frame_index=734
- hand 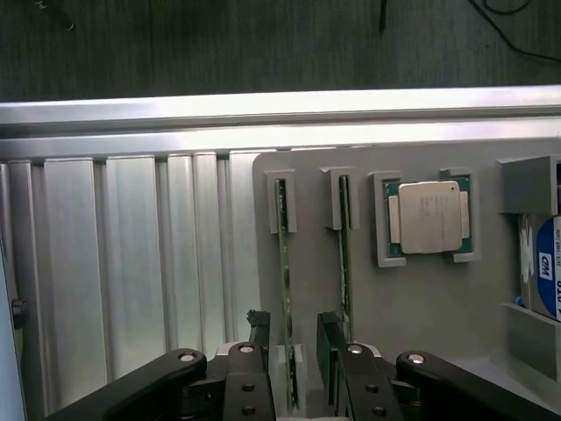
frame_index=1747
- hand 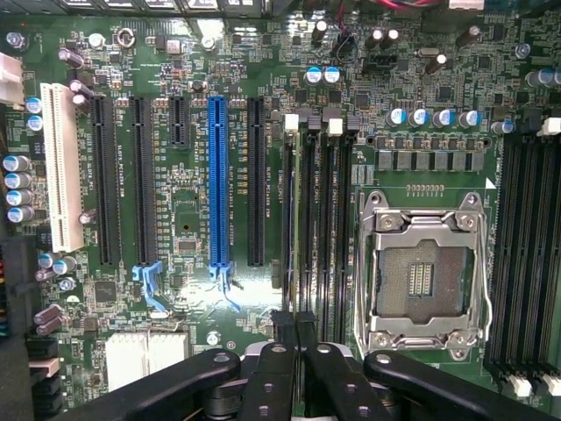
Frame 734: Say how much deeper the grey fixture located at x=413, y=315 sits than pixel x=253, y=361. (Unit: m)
0.124 metres.

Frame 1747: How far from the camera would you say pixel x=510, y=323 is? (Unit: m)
0.206 metres.

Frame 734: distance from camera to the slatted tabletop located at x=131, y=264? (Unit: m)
0.222 metres.

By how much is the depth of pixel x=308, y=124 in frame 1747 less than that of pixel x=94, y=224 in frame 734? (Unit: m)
0.046 metres.

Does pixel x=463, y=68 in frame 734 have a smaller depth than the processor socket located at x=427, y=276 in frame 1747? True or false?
False.

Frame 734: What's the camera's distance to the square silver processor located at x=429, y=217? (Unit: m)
0.208 metres.

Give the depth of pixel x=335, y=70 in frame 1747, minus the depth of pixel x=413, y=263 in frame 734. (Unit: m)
-0.043 metres.

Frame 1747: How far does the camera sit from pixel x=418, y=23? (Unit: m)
0.185 metres.

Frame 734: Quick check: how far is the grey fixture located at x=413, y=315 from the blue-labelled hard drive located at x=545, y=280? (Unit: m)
0.077 metres.

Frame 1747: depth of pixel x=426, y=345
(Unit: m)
0.204 metres.

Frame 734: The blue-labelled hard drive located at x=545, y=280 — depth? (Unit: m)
0.199 metres.

